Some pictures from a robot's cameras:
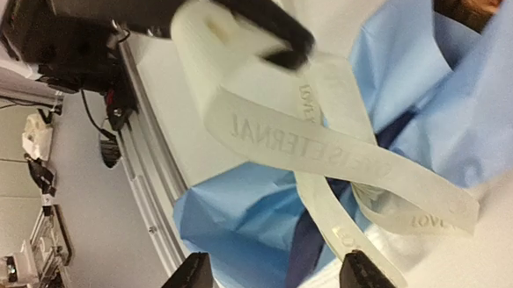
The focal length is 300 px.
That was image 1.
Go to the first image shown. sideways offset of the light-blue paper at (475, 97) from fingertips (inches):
right 4.2
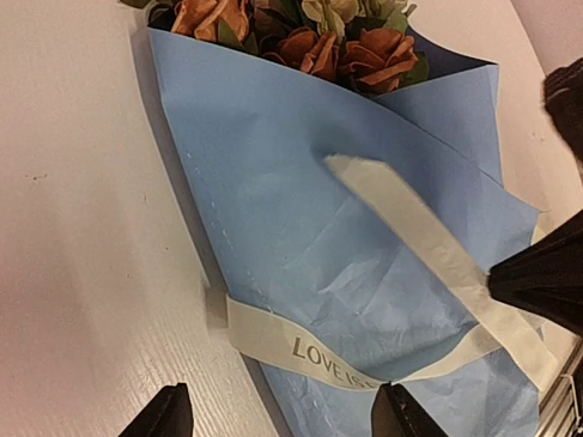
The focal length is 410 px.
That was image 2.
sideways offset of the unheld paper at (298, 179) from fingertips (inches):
right 0.2
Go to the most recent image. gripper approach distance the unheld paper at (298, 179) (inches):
5.1
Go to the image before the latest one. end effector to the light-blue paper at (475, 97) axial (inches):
2.6
